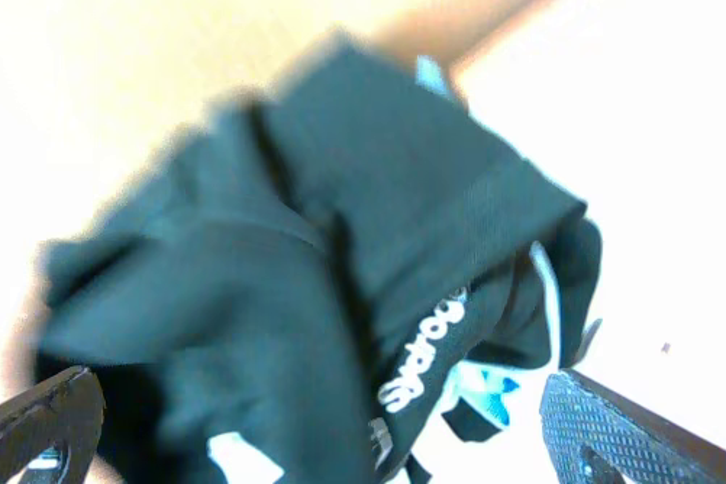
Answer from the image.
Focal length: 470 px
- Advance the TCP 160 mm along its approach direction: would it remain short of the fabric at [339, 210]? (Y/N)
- N
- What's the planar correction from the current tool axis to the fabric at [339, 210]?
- 7 mm right and 3 mm up
